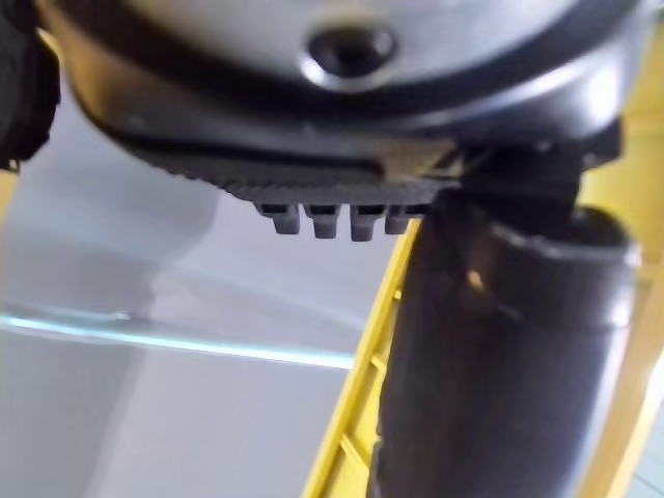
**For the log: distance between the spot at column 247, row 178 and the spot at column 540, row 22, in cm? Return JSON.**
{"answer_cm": 5.2}

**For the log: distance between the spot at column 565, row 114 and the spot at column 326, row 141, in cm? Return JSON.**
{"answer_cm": 3.8}

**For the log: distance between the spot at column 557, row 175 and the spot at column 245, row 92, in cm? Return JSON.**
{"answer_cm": 5.0}

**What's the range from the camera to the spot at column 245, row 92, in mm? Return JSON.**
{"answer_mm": 46}

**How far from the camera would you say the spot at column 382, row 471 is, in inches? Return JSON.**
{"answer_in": 2.6}

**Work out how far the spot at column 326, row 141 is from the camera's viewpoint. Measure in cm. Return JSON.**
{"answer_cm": 5.2}

